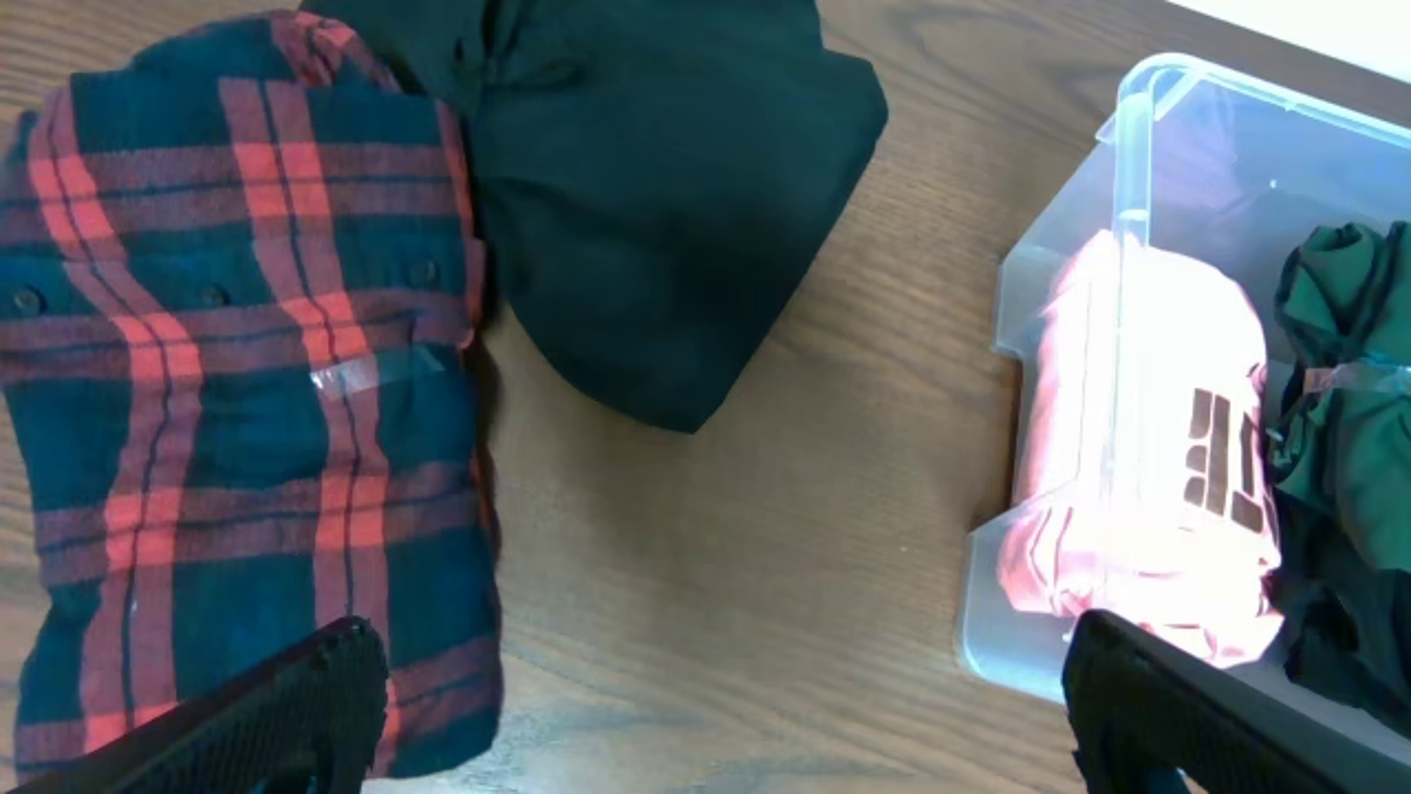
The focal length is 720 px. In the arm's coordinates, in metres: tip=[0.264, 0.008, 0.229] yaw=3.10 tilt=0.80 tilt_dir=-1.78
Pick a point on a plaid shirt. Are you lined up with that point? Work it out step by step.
Plaid shirt: pixel (243, 250)
Going straight down, the gripper lands at: (613, 647)
Gap right in the image ≈ -0.151 m
Gap up in the image ≈ 0.140 m
Image right, in the arm's axes = (cos(yaw), sin(yaw)) = (cos(3.10), sin(3.10)) = (-0.999, 0.042)
Image up, in the arm's axes = (-sin(yaw), cos(yaw)) = (-0.042, -0.999)
Move = gap right × image right + gap up × image up = -0.151 × (-0.999, 0.042) + 0.140 × (-0.042, -0.999) = (0.145, -0.146) m
New position = tip + move = (0.264, 0.008) + (0.145, -0.146) = (0.409, -0.138) m
Length of the move = √(0.145² + (-0.146)²) = 0.206 m
Lined up (within 0.02 m)? 0.206 ≥ 0.02, so no
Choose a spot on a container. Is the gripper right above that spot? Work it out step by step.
Container: pixel (1231, 164)
Going straight down, the gripper lands at: (613, 647)
Gap right in the image ≈ 0.258 m
Gap up in the image ≈ 0.208 m
Image right, in the arm's axes = (cos(yaw), sin(yaw)) = (cos(3.10), sin(3.10)) = (-0.999, 0.042)
Image up, in the arm's axes = (-sin(yaw), cos(yaw)) = (-0.042, -0.999)
Move = gap right × image right + gap up × image up = 0.258 × (-0.999, 0.042) + 0.208 × (-0.042, -0.999) = (-0.266, -0.197) m
New position = tip + move = (0.264, 0.008) + (-0.266, -0.197) = (-0.002, -0.189) m
Length of the move = √((-0.266)² + (-0.197)²) = 0.331 m
Lined up (within 0.02 m)? 0.331 ≥ 0.02, so no
